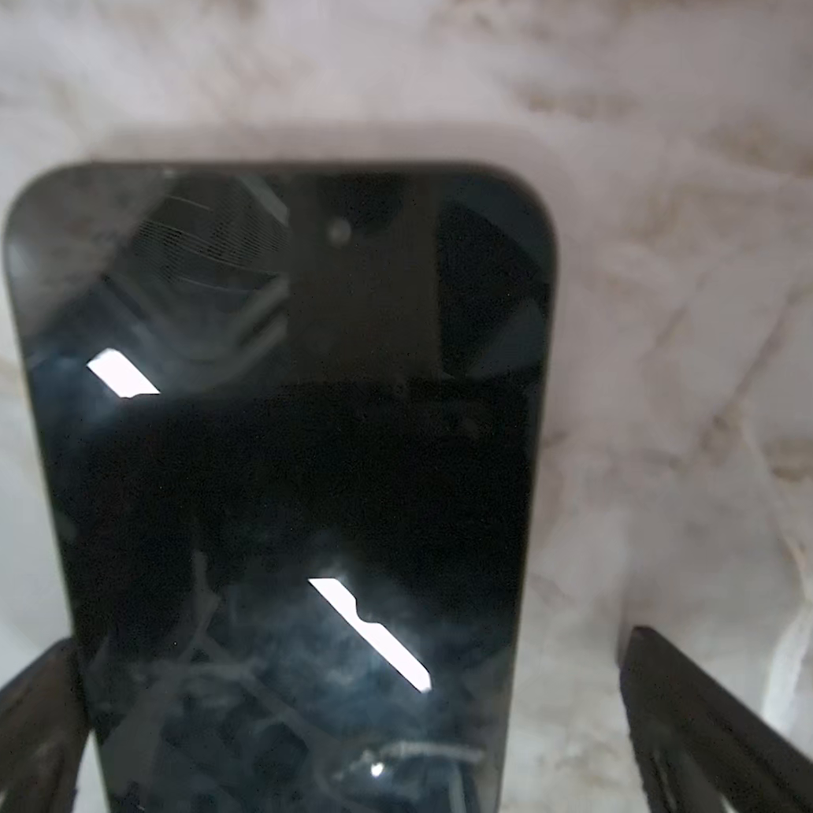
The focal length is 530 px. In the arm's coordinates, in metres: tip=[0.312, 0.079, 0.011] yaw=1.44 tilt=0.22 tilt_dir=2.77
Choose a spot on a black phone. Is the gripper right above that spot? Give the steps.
Black phone: at (337, 696)
Where the gripper would land: (357, 660)
Offset right in the image ≈ -0.004 m
Offset up in the image ≈ -0.002 m
Image right, in the arm's axes = (cos(yaw), sin(yaw)) = (cos(1.44), sin(1.44)) = (0.130, 0.991)
Image up, in the arm's axes = (-sin(yaw), cos(yaw)) = (-0.991, 0.130)
Move = offset right × image right + offset up × image up = -0.004 × (0.130, 0.991) + (-0.002) × (-0.991, 0.130) = (0.001, -0.004) m
New position = tip + move = (0.312, 0.079) + (0.001, -0.004) = (0.313, 0.075) m
Distance to move = √(0.001² + (-0.004)²) = 0.004 m
Lined up (within 0.02 m)? 0.004 < 0.02, so yes
